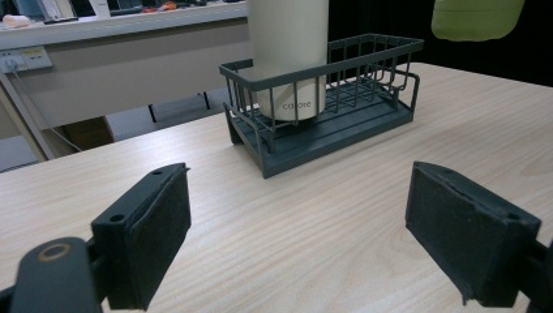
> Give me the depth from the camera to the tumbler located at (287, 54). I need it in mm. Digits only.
270
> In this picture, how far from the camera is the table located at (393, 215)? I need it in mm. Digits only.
241
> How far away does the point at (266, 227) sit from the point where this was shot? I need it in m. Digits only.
0.242
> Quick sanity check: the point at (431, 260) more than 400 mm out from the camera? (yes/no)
no
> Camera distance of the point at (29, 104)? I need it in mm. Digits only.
1248
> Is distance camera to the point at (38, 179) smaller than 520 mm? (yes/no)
yes
